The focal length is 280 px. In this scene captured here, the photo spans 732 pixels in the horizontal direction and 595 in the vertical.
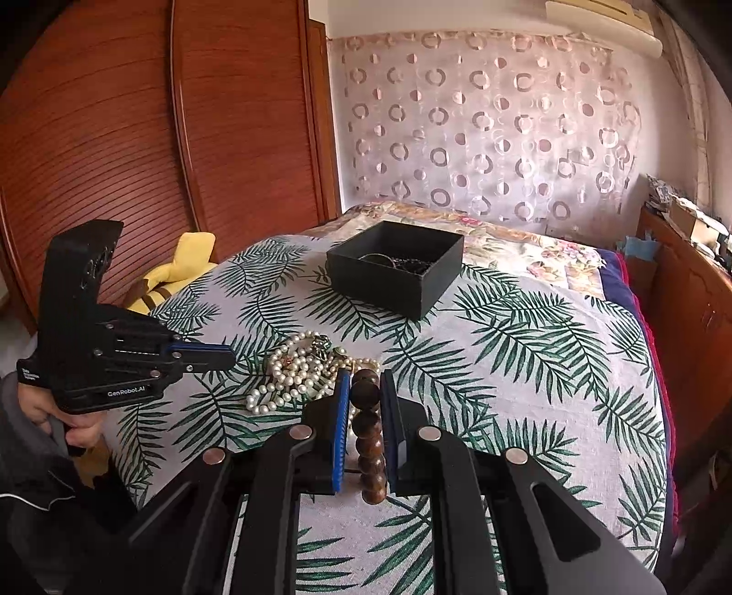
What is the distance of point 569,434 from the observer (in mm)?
164

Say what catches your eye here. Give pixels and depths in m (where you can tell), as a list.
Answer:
- yellow plush toy (182, 265): 0.620 m
- box (393, 270): 0.281 m
- pearls (298, 371): 0.244 m
- wooden wardrobe (137, 137)
- dark wooden bead bracelet (368, 412)

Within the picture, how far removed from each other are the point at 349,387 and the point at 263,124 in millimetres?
1241

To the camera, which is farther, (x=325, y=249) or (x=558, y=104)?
(x=558, y=104)

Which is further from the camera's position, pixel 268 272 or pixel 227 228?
pixel 227 228

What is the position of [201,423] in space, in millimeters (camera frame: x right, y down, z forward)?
(-147, 103, 207)

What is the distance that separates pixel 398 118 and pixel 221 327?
211.5 cm

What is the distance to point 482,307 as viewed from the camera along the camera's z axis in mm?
309

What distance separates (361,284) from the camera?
0.322 meters

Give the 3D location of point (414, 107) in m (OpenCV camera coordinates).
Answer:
(0.368, -1.485, 1.669)

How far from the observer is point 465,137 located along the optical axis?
1643 millimetres

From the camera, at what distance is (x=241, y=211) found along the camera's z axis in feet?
3.328

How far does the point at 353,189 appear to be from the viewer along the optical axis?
2.316 m

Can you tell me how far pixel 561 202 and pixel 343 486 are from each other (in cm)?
213.8

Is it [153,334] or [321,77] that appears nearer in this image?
[153,334]

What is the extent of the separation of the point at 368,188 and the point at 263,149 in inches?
54.41

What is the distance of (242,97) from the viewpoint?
2.620 ft

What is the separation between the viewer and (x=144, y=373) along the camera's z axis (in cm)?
13.3
